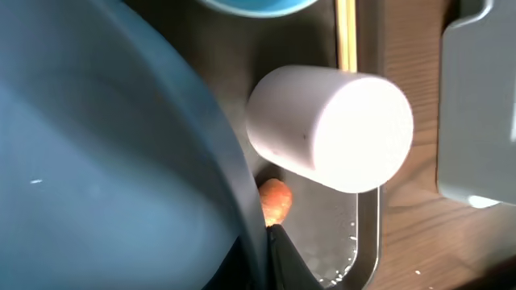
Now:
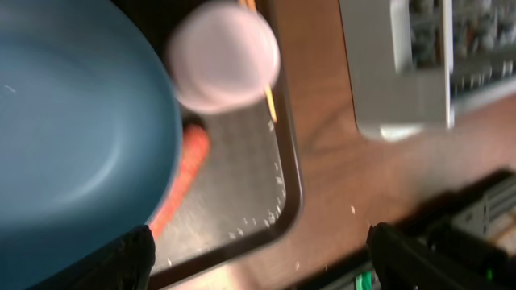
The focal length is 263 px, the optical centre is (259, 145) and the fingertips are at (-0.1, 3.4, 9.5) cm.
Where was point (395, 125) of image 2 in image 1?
[487, 199]
